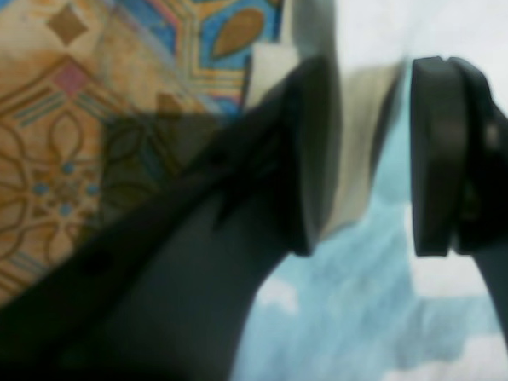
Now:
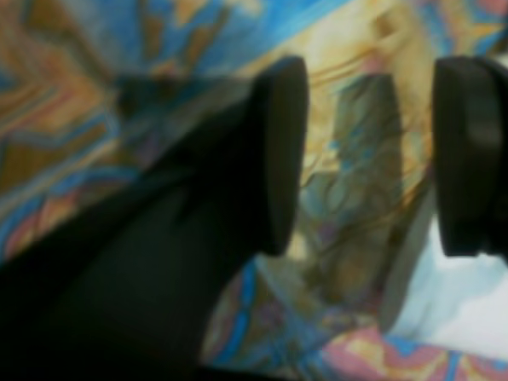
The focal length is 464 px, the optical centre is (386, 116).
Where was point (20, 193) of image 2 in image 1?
out of view
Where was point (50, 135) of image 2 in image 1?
out of view
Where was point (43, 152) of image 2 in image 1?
out of view
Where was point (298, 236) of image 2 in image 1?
hidden
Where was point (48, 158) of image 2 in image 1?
out of view
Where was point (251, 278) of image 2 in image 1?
out of view
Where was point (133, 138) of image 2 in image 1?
out of view
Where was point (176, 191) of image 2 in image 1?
on the gripper
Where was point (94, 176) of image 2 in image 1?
out of view
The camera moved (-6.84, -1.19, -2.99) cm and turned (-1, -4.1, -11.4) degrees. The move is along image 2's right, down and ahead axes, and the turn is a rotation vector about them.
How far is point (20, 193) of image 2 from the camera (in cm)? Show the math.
Same point in image 1: out of view, so can't triangulate
Depth by eye ≈ 15.4 cm
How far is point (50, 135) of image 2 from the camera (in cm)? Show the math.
Same point in image 1: out of view, so can't triangulate
Depth by eye ≈ 15.2 cm
